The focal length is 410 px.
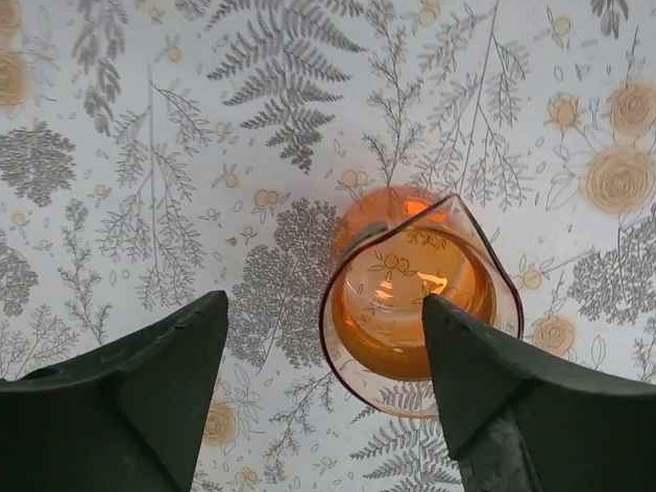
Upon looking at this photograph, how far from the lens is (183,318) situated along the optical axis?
113mm

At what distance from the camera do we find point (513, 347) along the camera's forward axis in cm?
9.3

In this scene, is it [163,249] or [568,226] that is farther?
[163,249]

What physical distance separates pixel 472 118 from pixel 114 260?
264 millimetres

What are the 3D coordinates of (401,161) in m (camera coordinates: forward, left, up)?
(0.258, -0.046, 0.054)

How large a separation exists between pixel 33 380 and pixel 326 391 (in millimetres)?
244

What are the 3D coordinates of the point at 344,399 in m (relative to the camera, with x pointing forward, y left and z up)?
(0.294, -0.012, -0.112)

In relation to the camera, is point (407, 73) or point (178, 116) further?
point (178, 116)

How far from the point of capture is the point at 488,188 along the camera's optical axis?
0.836 feet

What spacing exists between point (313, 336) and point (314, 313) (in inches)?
0.68

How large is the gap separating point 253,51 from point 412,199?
0.137 metres

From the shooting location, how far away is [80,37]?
268 millimetres

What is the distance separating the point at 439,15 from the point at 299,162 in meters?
0.121

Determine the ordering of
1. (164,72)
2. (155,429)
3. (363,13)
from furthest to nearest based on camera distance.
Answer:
1. (164,72)
2. (363,13)
3. (155,429)

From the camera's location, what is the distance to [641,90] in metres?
0.235

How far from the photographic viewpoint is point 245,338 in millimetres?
294

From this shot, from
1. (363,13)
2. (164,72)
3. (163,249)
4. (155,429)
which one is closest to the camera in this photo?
(155,429)

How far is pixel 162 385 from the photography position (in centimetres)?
9.2

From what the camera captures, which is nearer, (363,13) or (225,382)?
(363,13)

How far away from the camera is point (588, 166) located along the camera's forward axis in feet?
0.805

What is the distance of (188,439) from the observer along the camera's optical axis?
0.357 ft

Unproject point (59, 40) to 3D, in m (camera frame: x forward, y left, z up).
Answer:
(0.270, 0.179, 0.138)

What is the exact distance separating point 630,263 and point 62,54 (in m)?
0.395
